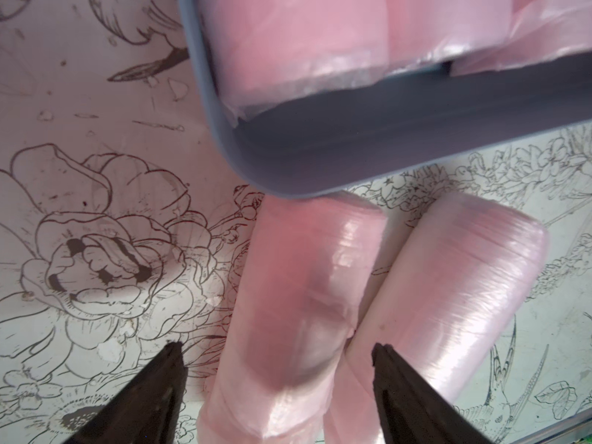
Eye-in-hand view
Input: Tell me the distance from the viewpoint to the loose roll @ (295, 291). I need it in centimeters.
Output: 8.4 cm
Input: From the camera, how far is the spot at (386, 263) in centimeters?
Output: 15.1 cm
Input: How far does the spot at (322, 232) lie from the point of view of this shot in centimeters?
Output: 7.9 cm
